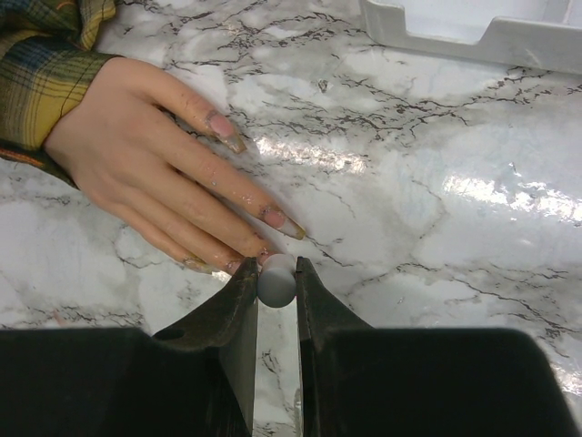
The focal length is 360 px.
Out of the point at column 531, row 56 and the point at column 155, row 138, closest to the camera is the point at column 531, row 56.
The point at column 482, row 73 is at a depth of 6.4 inches.
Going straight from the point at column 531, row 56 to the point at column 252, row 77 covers 5.2 inches.
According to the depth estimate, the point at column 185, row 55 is 8.2 inches from the camera.
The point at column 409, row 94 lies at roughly 6.8 inches from the camera.
